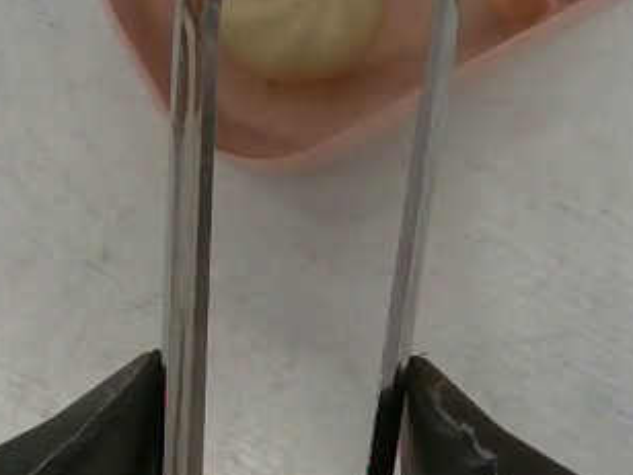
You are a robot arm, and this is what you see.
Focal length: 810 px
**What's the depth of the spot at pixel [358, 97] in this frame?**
28.0 centimetres.

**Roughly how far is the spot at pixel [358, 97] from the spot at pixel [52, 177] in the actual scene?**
11.2 centimetres.

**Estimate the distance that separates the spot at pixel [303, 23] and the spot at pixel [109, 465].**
17.5 centimetres.

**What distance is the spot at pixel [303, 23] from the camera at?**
25.0 centimetres.

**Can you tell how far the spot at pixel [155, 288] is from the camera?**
28.3 centimetres.

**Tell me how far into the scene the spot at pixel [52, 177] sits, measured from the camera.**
28.7 centimetres.

